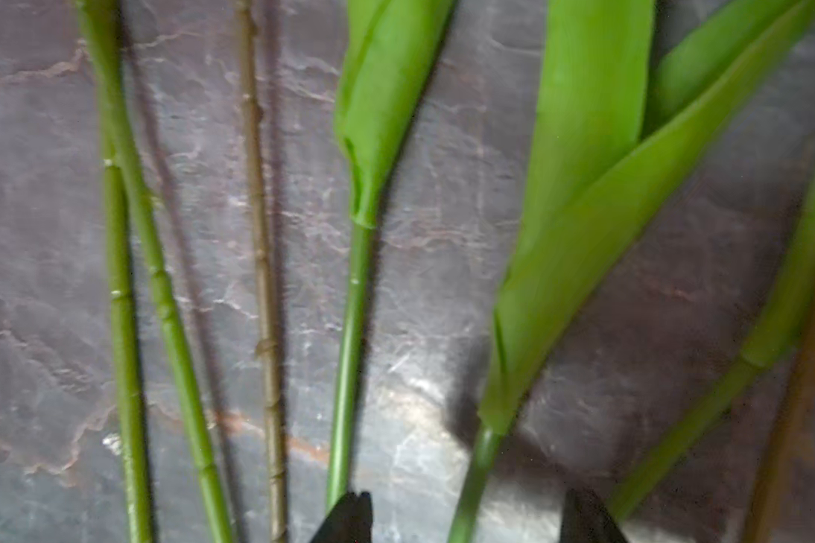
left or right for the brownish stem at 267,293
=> I'd say left.
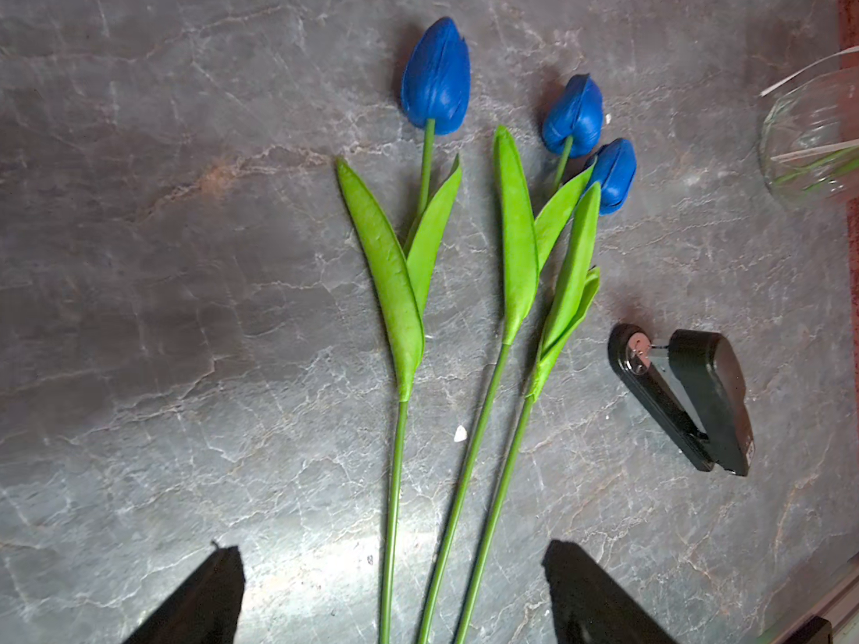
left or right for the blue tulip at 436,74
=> I'd say right.
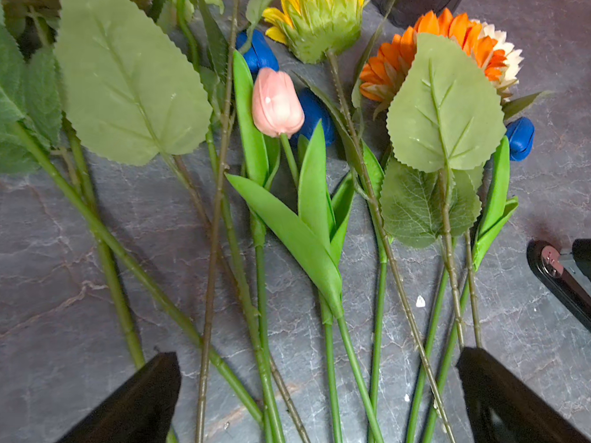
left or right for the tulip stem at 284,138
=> I'd say left.
